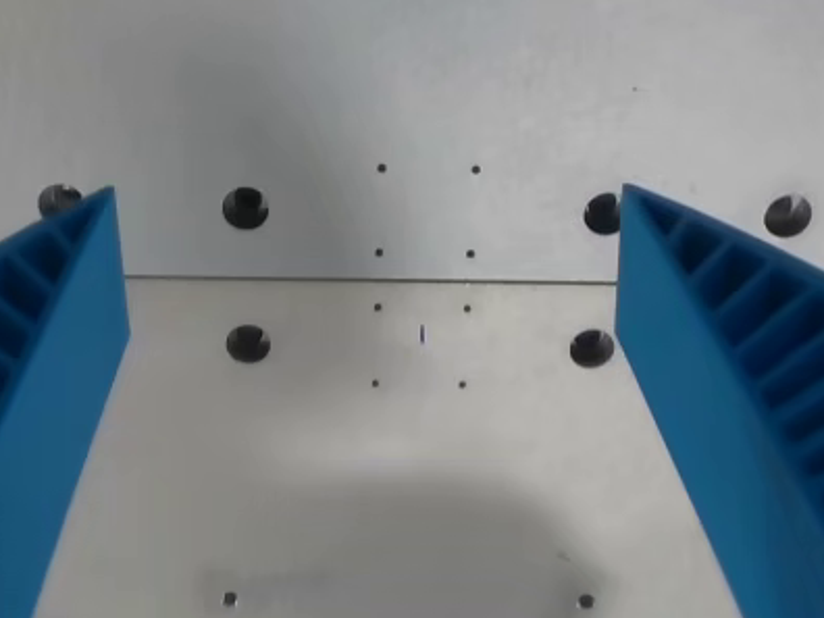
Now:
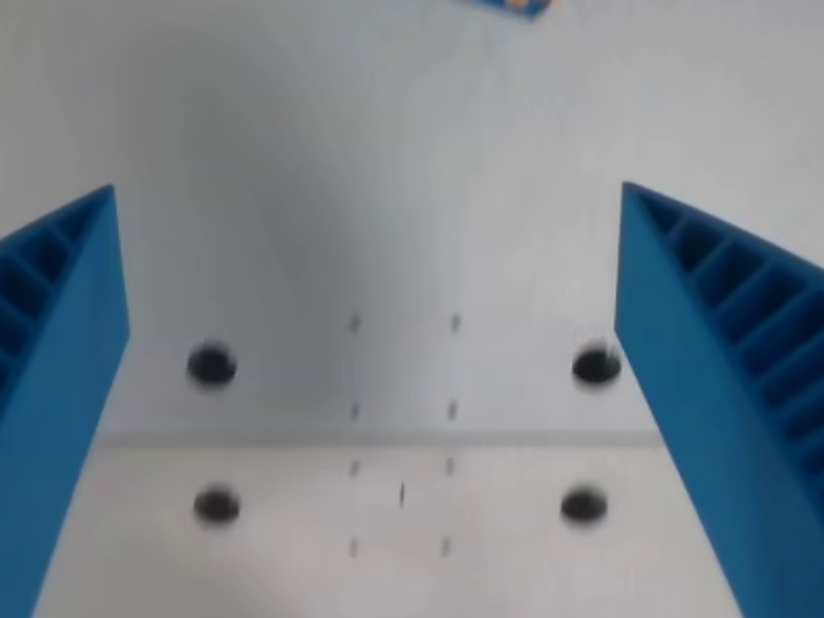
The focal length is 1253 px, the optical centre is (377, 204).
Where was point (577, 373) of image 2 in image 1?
[588, 223]
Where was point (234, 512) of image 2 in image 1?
[264, 352]
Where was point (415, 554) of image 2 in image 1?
[432, 393]
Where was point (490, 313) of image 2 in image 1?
[507, 161]
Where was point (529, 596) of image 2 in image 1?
[538, 434]
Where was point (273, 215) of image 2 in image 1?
[307, 63]
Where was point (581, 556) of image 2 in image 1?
[588, 398]
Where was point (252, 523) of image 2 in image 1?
[281, 360]
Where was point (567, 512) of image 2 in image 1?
[575, 356]
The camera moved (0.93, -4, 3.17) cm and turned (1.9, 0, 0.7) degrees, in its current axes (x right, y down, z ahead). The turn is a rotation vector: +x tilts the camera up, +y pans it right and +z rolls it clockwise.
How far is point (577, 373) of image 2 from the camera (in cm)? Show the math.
In image 1: (588, 223)
Lens distortion: small
Without the rotation = (588, 223) rotated by (-1.9, 0, -0.7) degrees = (589, 262)
Parallax in y = 262 - 373 = -111 px
Pixels from centre = 262 - 204 = 58 px
Depth = (focal length * move down - pixels from centre * move ahead) / parallax = (1253 * (-4) - 58 * 3.17) / (-111) = (-5012 - 183.86) / (-111) = -5195.86 / (-111) = 46.8 cm
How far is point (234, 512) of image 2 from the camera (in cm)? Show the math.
In image 1: (264, 352)
Lens distortion: small
Without the rotation = (264, 352) rotated by (-1.9, 0, -0.7) degrees = (266, 396)
Parallax in y = 396 - 512 = -116 px
Pixels from centre = 396 - 204 = 192 px
Depth = (focal length * move down - pixels from centre * move ahead) / parallax = (1253 * (-4) - 192 * 3.17) / (-116) = (-5012 - 608.64) / (-116) = -5620.64 / (-116) = 48.5 cm
